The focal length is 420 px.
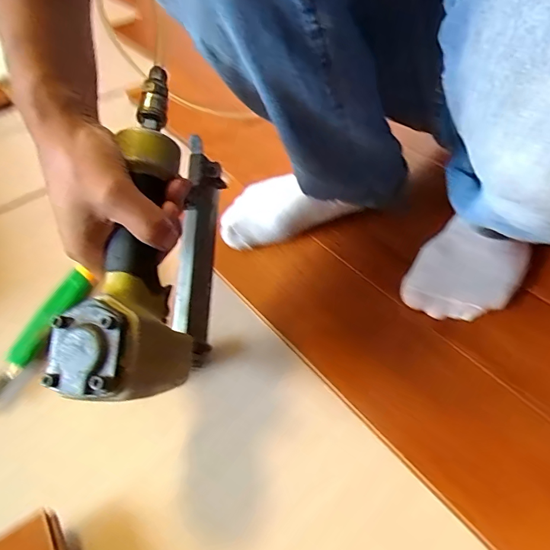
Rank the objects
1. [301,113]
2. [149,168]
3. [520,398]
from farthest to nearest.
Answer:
[520,398] > [301,113] > [149,168]

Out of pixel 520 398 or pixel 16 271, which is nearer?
pixel 520 398

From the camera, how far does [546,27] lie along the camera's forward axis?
0.12 m

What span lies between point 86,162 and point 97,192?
0.02 m

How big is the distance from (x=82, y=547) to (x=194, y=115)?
0.56 m

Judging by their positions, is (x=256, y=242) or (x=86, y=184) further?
(x=256, y=242)

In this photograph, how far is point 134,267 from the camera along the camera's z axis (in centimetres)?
29.5

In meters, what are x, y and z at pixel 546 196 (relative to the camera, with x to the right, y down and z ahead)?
(0.106, -0.031, 0.163)

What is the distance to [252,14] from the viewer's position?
26.2 cm

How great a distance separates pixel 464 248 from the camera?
0.46m

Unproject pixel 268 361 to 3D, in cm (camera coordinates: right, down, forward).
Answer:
(-0.7, 9.1, 44.0)

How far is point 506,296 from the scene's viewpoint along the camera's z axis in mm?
440

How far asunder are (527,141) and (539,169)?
12 millimetres

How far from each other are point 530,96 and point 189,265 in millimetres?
298

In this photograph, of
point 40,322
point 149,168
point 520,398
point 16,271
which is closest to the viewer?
point 149,168

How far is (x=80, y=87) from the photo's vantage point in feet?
1.01

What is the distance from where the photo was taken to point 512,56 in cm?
13.7

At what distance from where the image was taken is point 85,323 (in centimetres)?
25.6

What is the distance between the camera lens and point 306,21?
27.0 cm

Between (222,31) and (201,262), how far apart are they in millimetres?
193

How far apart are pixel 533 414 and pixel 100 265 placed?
0.40 meters

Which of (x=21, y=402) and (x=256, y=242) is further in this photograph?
(x=256, y=242)

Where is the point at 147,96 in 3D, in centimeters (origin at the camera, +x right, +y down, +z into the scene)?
(-10.0, -14.0, 32.8)
